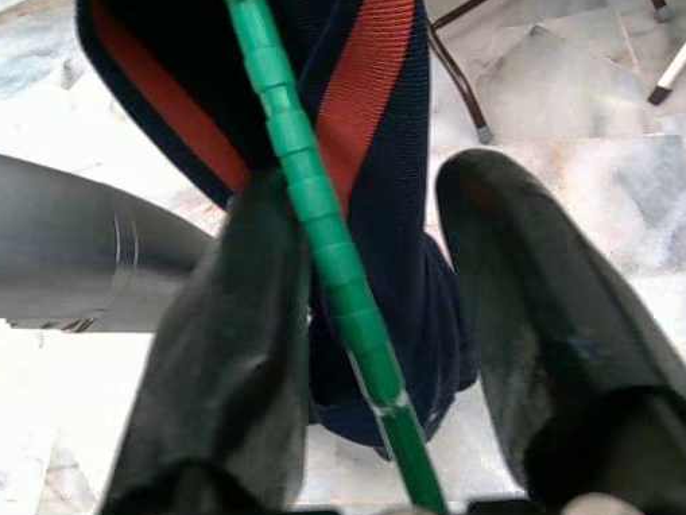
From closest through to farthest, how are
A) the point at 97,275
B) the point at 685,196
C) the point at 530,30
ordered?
the point at 97,275 < the point at 685,196 < the point at 530,30

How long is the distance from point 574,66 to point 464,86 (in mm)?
220

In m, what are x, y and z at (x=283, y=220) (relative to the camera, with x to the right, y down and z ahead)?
(-0.008, -0.005, 0.072)

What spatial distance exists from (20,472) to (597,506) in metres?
1.04

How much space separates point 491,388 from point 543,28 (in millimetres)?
1176

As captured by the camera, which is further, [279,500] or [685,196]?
[685,196]

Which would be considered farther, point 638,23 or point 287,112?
point 638,23

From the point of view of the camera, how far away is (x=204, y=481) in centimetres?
7.2

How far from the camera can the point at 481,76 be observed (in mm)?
1081

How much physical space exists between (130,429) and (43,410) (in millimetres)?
980

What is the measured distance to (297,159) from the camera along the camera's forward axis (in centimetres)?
7.6

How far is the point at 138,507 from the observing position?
0.227 ft

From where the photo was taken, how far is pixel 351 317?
0.08 meters

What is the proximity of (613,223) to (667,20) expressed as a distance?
0.45m

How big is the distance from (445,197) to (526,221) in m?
0.02

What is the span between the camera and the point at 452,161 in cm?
8.5

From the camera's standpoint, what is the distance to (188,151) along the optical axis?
0.317 ft

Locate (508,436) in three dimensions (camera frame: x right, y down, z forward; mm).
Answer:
(22, 24, 74)

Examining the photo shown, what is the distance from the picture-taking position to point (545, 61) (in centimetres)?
105.2

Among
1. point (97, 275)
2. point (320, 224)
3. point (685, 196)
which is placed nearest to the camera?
point (320, 224)

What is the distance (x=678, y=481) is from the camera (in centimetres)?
6.4

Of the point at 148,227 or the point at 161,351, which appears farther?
the point at 148,227

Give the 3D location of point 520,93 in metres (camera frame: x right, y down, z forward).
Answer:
(0.344, -0.316, 1.029)
